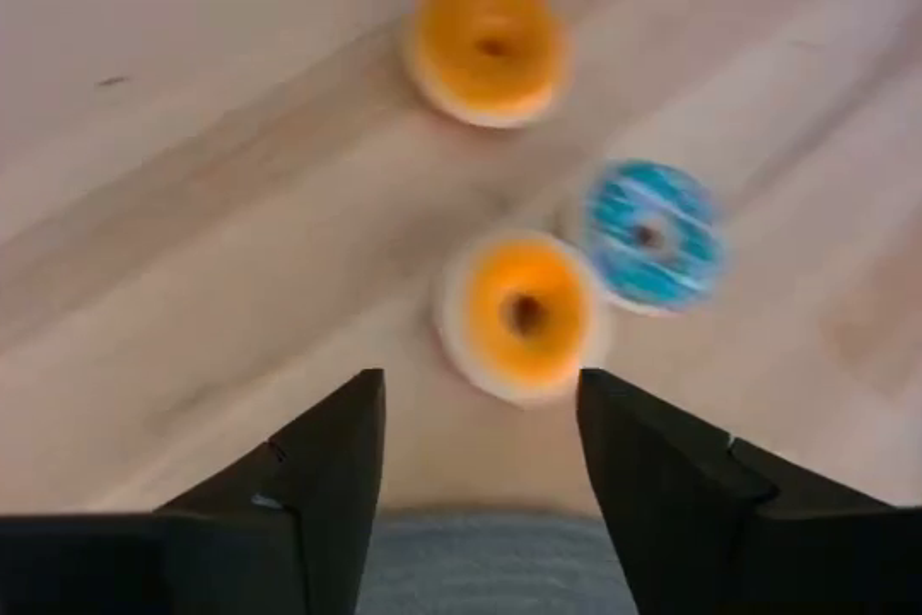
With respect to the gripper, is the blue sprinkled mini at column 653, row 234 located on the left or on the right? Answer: right
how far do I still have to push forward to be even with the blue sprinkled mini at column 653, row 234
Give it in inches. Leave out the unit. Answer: 2.8
